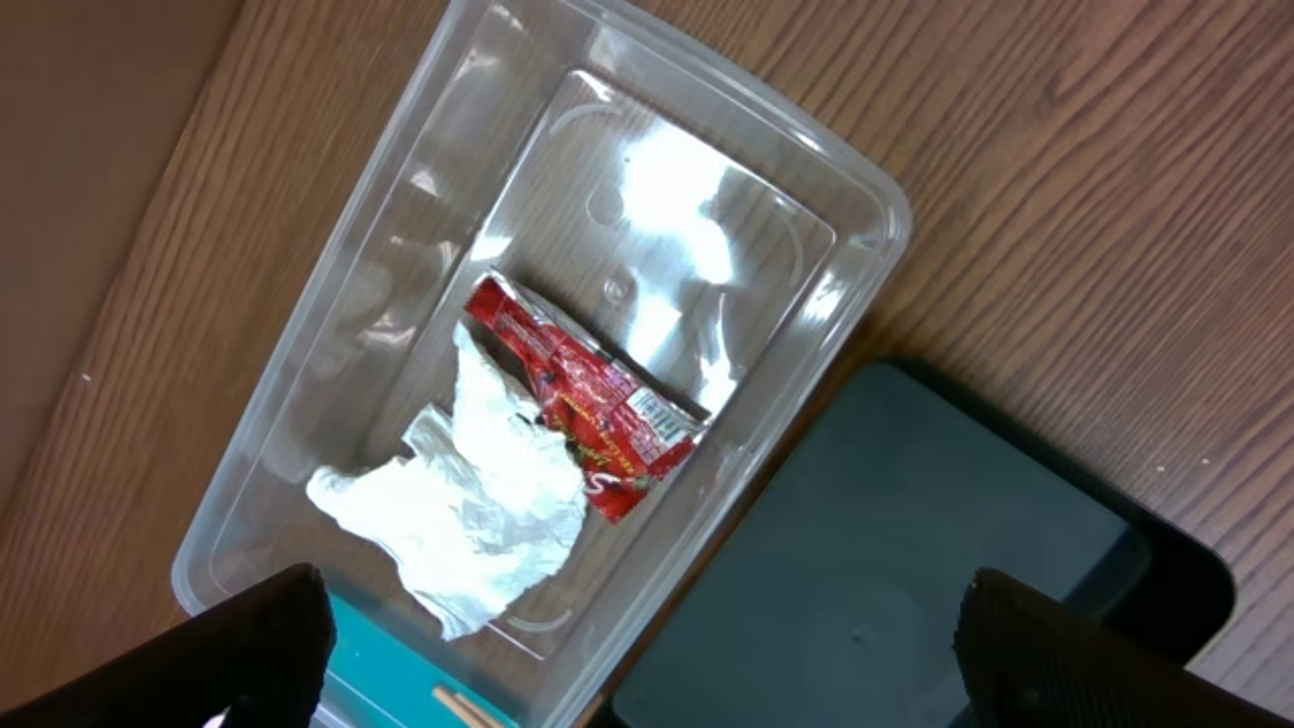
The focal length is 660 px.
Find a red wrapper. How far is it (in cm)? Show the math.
Position in the image: (631, 433)
Endpoints: (473, 291), (660, 478)
Span in the image = sqrt((660 - 473)^2 + (478 - 291)^2) = 264 px
Real span ≈ 12.5 cm
Depth = focal length * real span / span in the image = 660 * 12.5 / 264 = 31.2 cm
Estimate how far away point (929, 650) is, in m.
0.331
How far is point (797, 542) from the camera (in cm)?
33.5
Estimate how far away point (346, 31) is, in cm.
34.3
